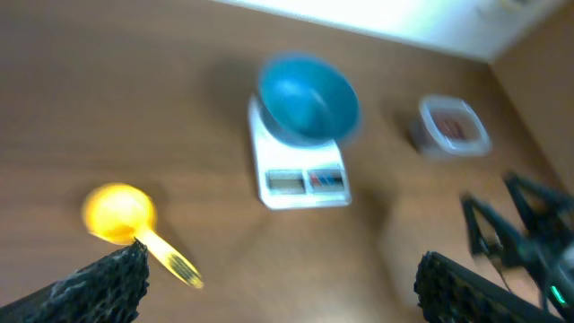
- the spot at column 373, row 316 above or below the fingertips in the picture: below
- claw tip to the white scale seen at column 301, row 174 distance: 15 inches
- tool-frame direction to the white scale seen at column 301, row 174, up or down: down
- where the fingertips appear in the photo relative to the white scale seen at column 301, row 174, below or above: below
